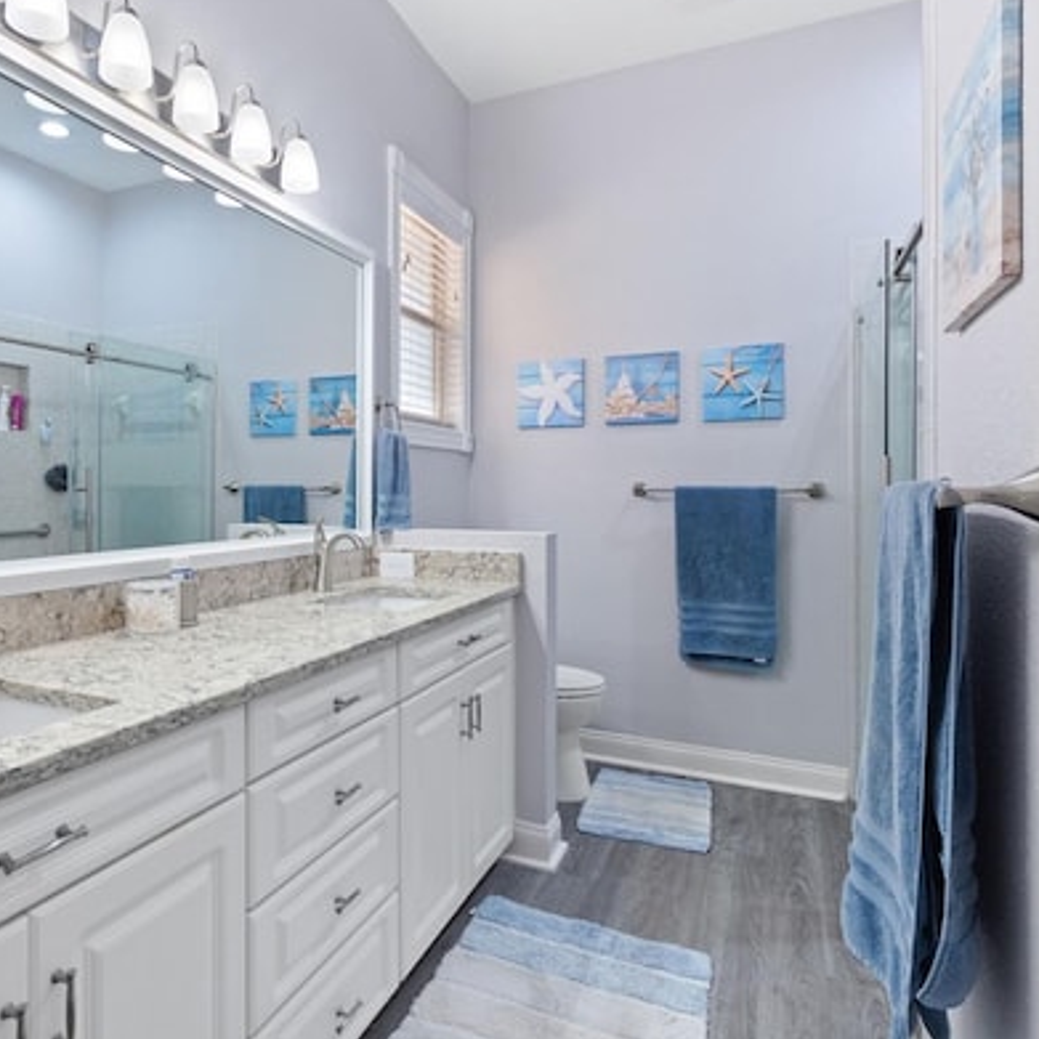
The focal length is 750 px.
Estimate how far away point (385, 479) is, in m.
2.533
